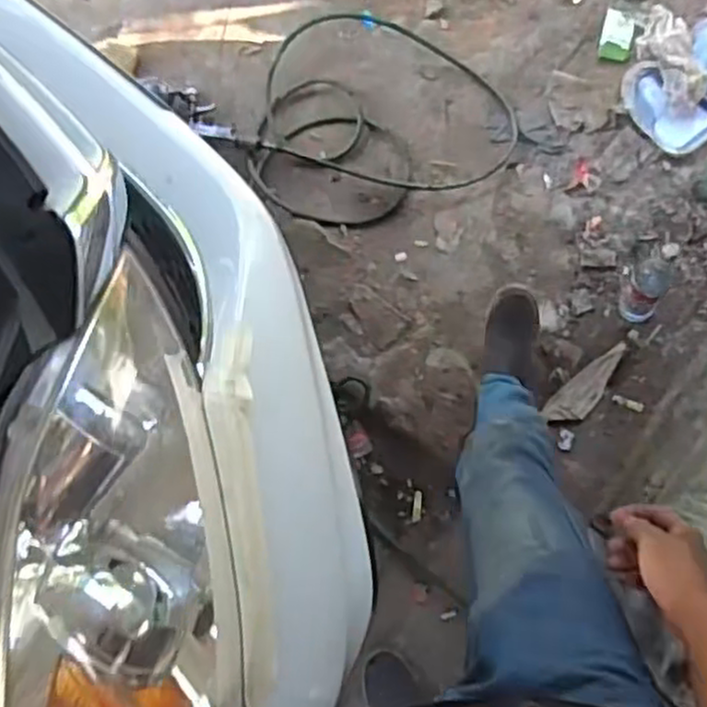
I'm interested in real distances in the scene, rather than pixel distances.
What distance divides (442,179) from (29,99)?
1009 millimetres

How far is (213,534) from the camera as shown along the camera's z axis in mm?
718

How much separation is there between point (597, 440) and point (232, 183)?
2.994 feet

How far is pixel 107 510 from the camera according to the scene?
0.727 metres

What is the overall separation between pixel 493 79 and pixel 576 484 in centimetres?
91.9

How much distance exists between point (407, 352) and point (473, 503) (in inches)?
27.70

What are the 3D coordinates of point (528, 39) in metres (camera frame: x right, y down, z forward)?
(0.404, -0.722, 1.648)

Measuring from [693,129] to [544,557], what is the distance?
4.088 feet

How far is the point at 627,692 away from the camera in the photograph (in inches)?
22.20

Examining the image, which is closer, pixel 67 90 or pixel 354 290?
pixel 67 90

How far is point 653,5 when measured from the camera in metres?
1.616

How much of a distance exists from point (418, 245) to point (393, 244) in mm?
57

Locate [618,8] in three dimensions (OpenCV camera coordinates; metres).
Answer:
(0.603, -0.781, 1.618)

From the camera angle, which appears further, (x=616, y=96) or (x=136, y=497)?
(x=616, y=96)

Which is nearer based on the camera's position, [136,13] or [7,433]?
[7,433]

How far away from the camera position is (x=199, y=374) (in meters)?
0.792

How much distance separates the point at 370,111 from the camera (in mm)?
1648

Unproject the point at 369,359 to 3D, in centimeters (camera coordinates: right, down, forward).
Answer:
(3.5, 1.1, 152.7)

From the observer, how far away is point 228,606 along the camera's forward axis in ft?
2.350

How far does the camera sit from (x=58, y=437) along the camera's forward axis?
672mm

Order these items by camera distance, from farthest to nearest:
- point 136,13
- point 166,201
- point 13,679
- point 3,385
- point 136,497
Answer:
1. point 136,13
2. point 166,201
3. point 136,497
4. point 3,385
5. point 13,679

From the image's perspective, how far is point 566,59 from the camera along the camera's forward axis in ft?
5.318

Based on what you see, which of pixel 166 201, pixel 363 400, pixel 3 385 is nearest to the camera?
pixel 3 385
